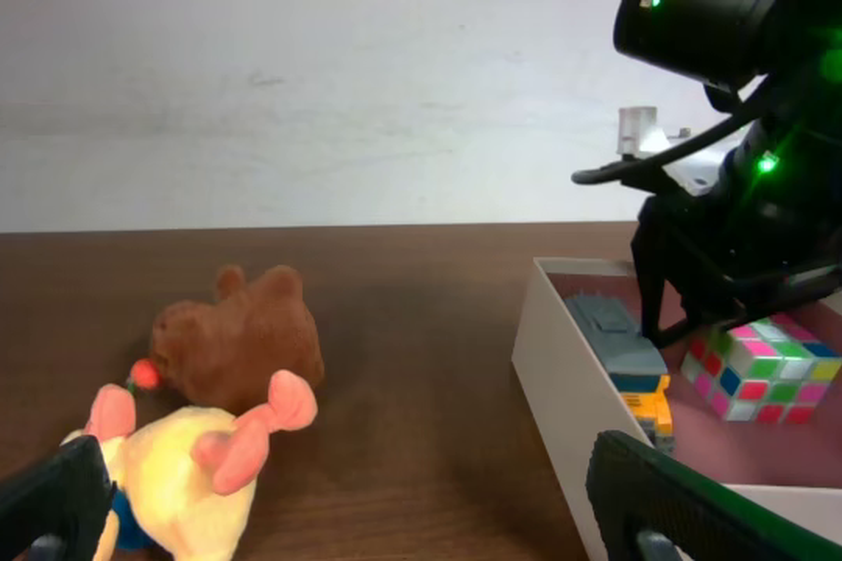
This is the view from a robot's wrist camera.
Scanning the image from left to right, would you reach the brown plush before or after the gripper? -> Before.
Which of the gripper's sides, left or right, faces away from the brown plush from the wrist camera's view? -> Right.
